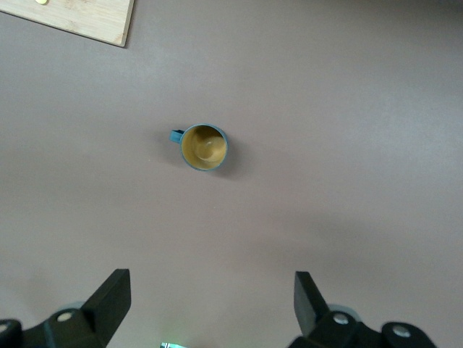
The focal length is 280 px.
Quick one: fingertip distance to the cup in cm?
~43.0cm
